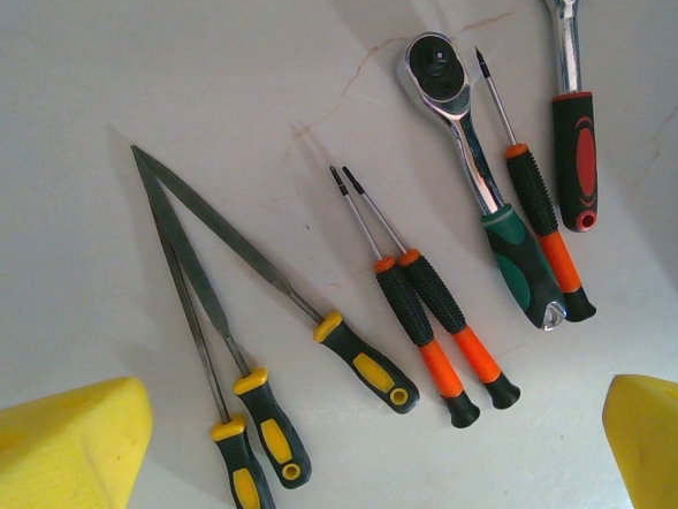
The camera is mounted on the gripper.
Operator: Looking at the wrist feed, should the fingers be moved up or down to point at the red-handled ratchet at (572, 129)?
Robot: up
Operator: Lateral offset, tool tip to the green-handled ratchet at (519, 258)? Answer in centimeters.
Robot: 6.9 centimetres to the right
Operator: hmm, the red-handled ratchet at (572, 129)... left of my hand or right?
Robot: right
Operator: Guess how far the red-handled ratchet at (572, 129) is from the lens. Answer in centimeters.
Robot: 21.1 centimetres
Operator: How far ahead of the fingertips, along the gripper's axis, is the green-handled ratchet at (519, 258)? Answer in centimeters.
Robot: 11.9 centimetres
